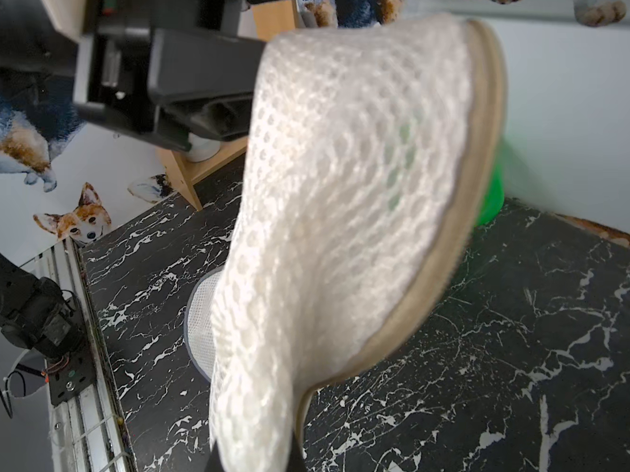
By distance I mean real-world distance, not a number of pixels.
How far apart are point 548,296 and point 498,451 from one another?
218 millimetres

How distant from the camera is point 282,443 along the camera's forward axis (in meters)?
0.070

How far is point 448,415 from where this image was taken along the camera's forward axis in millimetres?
416

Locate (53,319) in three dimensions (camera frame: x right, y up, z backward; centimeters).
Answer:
(-41.2, -12.4, -43.8)

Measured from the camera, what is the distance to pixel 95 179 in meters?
0.686

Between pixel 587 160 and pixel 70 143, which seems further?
pixel 70 143

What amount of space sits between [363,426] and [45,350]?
501 millimetres

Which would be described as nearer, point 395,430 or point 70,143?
point 395,430

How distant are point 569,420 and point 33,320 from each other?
689 mm

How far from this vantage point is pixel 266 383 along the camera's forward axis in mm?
80

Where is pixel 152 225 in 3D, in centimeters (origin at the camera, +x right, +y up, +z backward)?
(-38.6, 2.2, -69.5)

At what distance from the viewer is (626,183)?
0.539 m

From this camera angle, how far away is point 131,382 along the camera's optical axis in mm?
459

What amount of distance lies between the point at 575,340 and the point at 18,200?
39.40 inches

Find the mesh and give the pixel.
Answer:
(331,207)

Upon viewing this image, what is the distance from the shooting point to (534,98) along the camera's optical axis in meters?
0.557

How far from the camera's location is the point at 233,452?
65 millimetres

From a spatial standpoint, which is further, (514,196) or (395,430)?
(514,196)
